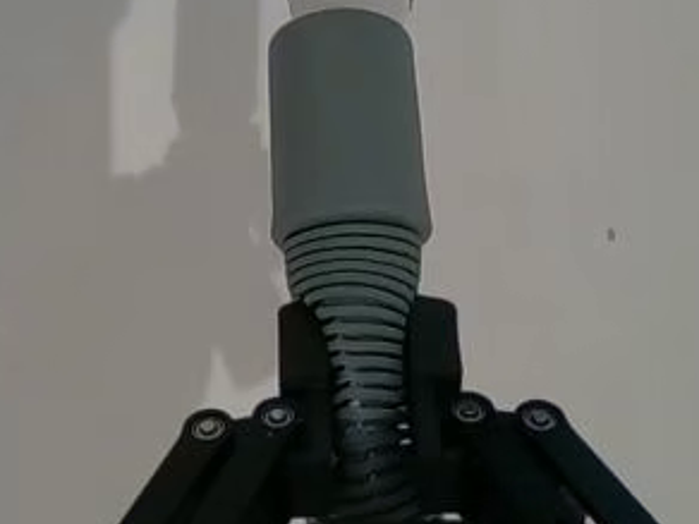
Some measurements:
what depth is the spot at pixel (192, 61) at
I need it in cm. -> 32.1 cm
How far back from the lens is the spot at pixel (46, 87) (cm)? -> 29.2 cm
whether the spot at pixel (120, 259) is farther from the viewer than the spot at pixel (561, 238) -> nope
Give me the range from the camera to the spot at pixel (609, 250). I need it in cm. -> 42.2 cm
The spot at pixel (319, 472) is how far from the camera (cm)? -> 15.0 cm
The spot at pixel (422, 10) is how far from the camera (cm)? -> 37.7 cm
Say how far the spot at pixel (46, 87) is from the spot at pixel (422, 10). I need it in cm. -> 15.8 cm
